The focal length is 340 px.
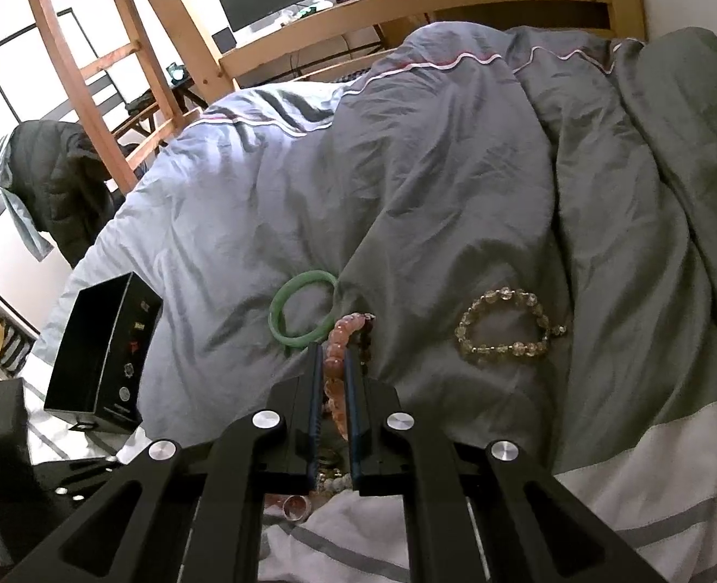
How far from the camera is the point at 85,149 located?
87.2 centimetres

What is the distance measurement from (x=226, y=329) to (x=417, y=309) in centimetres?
19.6

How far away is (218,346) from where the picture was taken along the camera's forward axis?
29.5 centimetres

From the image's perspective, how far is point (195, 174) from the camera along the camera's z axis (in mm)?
475

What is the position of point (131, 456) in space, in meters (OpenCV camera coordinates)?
(-0.209, 0.160, 0.236)

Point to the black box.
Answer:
[104,354]

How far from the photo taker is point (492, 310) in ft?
0.624

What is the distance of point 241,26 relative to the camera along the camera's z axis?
54.17 inches

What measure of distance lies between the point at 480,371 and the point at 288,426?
4.96 inches

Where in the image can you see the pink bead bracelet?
[335,354]

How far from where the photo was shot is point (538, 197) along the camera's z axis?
230mm

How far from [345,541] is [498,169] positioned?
295mm

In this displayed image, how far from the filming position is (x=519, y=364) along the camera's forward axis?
170mm

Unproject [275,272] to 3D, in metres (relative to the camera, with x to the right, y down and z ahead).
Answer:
(-0.085, -0.019, 0.338)

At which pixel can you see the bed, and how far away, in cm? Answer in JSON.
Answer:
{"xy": [444, 185], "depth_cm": 26.6}

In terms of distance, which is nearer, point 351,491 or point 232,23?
point 351,491

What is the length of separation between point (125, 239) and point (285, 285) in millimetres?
311

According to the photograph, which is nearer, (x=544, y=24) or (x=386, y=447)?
(x=386, y=447)

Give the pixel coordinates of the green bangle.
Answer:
(303,308)

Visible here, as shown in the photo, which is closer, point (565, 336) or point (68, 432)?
point (565, 336)

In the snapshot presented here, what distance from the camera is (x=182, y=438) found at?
24.1 cm
